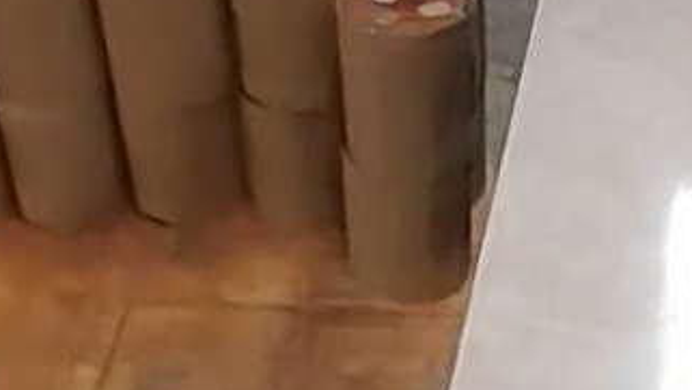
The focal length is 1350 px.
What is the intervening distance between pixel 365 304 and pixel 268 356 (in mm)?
77

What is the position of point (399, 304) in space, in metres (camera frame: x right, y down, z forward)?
(0.037, 0.075, 0.924)

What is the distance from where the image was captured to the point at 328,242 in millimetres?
979

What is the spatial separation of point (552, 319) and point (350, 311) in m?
0.41

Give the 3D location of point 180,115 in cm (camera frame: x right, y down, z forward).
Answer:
(-11.7, -5.7, 96.4)

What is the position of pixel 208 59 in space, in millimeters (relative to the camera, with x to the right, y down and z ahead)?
(-95, -94, 935)

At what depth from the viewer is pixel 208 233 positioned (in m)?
1.00

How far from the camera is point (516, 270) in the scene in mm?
544

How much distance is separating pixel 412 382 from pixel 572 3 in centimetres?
28.6

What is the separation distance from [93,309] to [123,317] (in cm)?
2.4

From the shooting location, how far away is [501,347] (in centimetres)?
51.6

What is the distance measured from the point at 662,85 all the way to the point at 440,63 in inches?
7.63

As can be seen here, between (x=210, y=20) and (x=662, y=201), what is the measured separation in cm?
42.3

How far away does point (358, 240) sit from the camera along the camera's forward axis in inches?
36.62

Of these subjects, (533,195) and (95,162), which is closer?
(533,195)

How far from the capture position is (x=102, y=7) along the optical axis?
2.999ft

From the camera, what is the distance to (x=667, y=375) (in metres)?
0.51

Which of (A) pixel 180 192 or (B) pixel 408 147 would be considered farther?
(A) pixel 180 192

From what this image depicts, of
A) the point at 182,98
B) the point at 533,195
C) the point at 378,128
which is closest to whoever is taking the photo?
the point at 533,195

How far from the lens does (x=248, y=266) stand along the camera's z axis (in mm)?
976

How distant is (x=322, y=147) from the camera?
914mm

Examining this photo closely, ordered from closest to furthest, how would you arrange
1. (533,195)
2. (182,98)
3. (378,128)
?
(533,195), (378,128), (182,98)

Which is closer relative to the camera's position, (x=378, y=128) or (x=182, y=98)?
(x=378, y=128)
